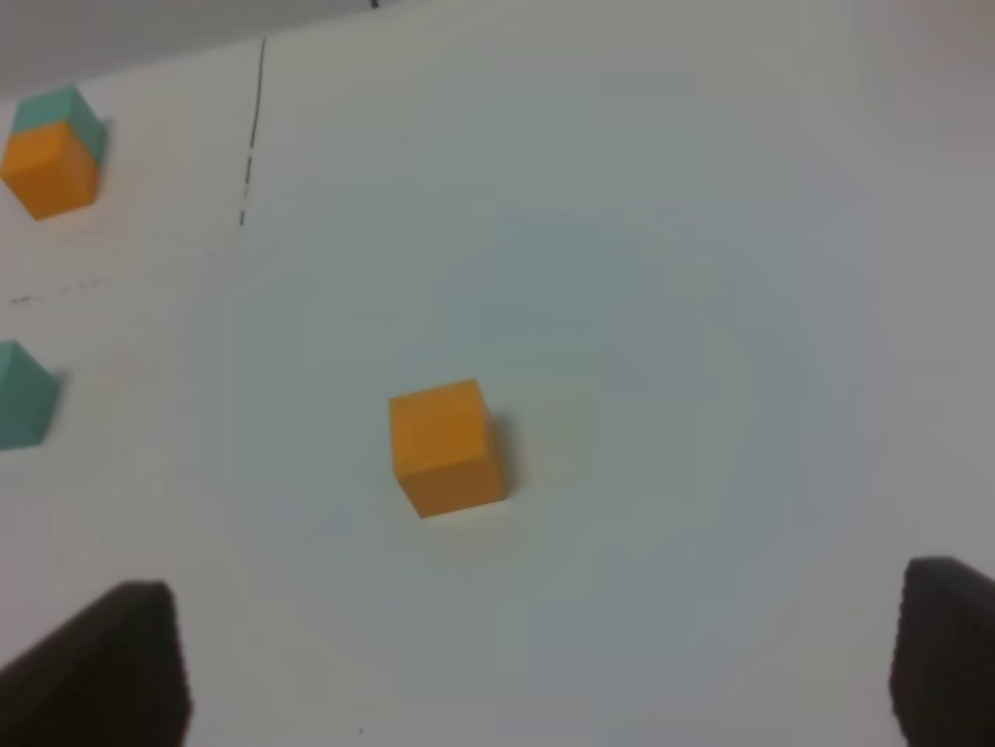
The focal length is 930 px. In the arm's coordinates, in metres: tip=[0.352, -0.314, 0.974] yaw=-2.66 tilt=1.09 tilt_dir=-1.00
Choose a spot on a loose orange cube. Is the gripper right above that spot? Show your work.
Loose orange cube: pixel (446, 448)
Where the gripper would land: below the image
Offset right in the image ≈ -0.056 m
Offset up in the image ≈ 0.168 m
Image right, in the arm's axes = (cos(yaw), sin(yaw)) = (cos(-2.66), sin(-2.66)) = (-0.886, -0.463)
Image up, in the arm's axes = (-sin(yaw), cos(yaw)) = (0.463, -0.886)
Move = offset right × image right + offset up × image up = -0.056 × (-0.886, -0.463) + 0.168 × (0.463, -0.886) = (0.127, -0.123) m
Target = tip + move = (0.352, -0.314) + (0.127, -0.123) = (0.479, -0.437) m
Distance to move = √(0.127² + (-0.123)²) = 0.177 m
Lined up (within 0.02 m)? 0.177 ≥ 0.02, so no
